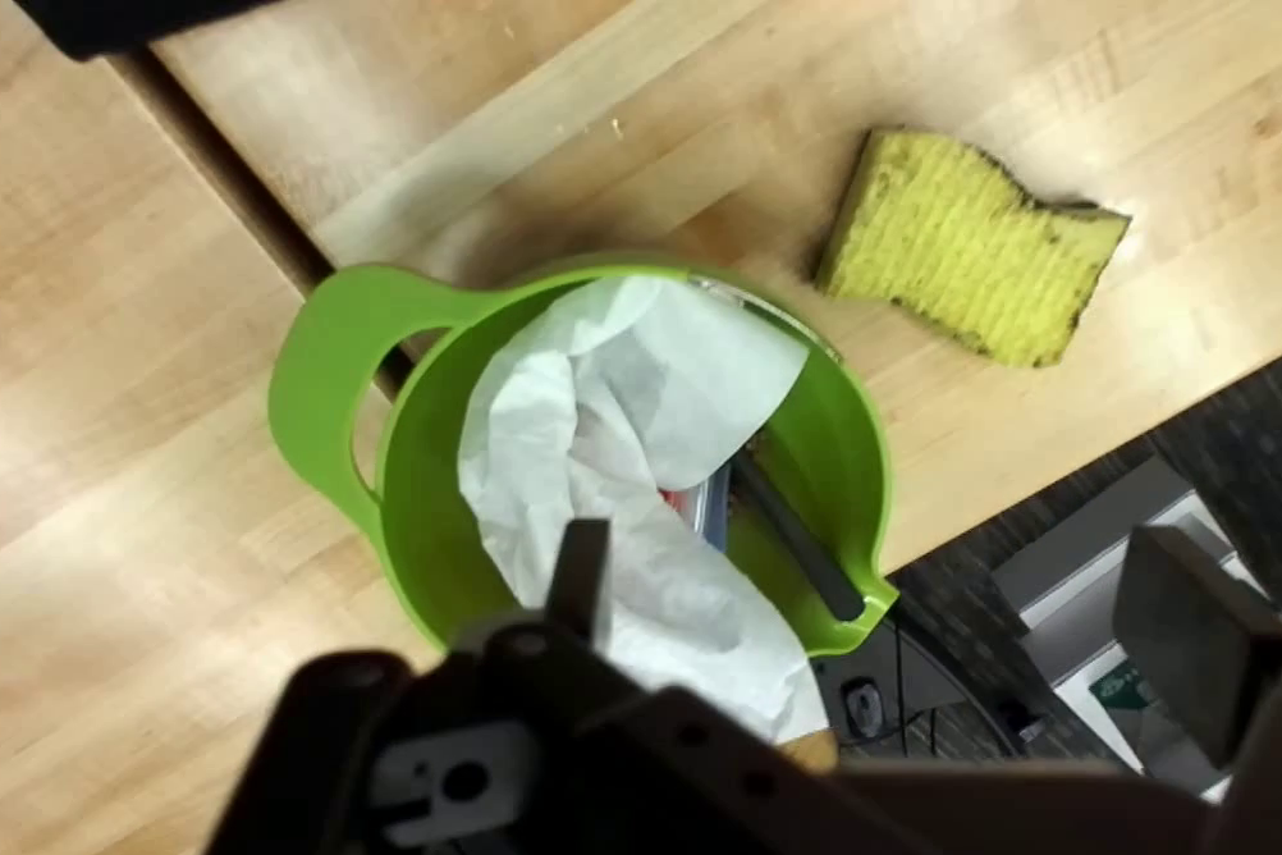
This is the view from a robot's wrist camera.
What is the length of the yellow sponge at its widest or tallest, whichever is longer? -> 0.113 meters
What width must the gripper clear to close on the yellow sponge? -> 0.067 meters
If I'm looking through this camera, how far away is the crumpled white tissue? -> 0.353 meters
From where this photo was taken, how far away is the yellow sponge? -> 0.374 meters
